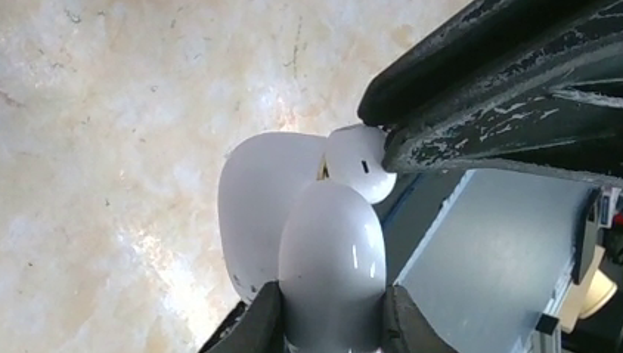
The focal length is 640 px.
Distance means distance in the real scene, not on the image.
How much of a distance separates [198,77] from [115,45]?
1.82 inches

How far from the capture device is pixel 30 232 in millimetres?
248

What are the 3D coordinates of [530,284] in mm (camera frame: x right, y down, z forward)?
(279, 137, 792)

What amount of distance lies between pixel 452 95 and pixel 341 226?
3.4 centimetres

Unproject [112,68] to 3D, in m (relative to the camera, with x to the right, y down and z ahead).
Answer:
(-0.079, -0.043, 0.262)

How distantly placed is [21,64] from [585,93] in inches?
7.50

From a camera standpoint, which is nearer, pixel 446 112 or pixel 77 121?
pixel 446 112

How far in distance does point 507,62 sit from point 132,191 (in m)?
0.20

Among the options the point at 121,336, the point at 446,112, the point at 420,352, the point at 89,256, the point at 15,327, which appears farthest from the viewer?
the point at 121,336

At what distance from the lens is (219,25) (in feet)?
0.99

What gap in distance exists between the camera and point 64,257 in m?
0.26

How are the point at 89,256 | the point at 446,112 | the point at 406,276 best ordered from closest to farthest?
the point at 446,112 < the point at 89,256 < the point at 406,276

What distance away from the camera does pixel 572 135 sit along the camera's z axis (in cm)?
14.5

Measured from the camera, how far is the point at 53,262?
258 mm

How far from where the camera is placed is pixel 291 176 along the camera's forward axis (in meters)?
0.15

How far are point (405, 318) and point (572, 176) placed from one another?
0.199 feet

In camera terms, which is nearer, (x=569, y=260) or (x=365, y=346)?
(x=365, y=346)

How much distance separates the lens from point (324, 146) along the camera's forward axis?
5.84 inches

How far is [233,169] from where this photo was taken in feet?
0.51

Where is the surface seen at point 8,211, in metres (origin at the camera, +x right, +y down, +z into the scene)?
(-0.112, 0.013, 0.239)

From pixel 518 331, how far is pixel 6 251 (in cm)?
69.9

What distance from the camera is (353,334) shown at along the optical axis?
134 millimetres
